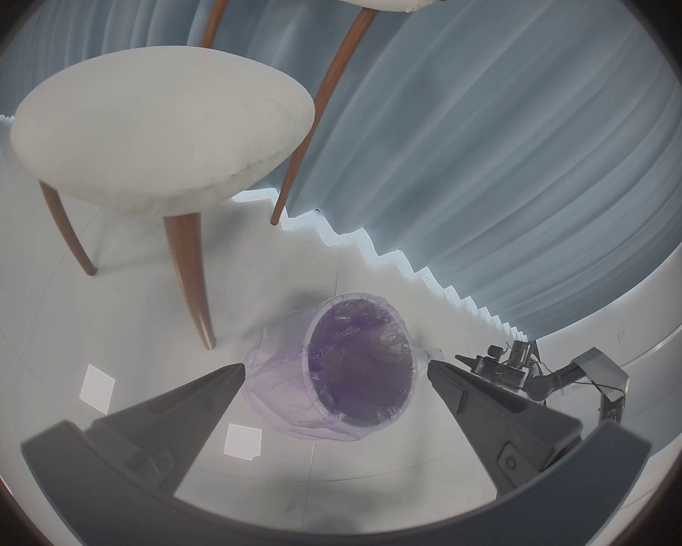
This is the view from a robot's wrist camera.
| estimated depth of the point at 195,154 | 0.080 m |
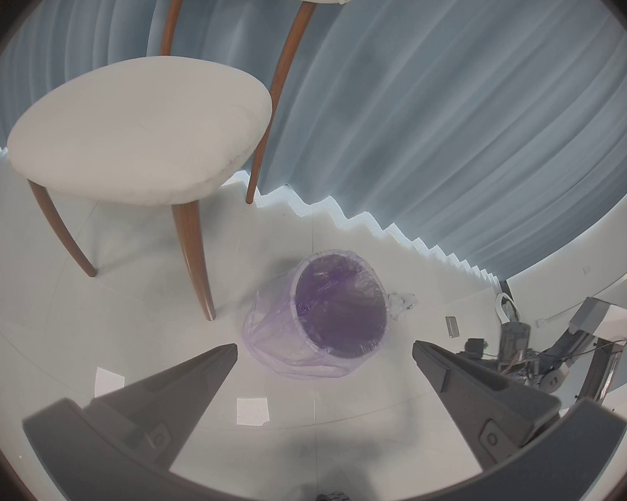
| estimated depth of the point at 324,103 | 0.495 m |
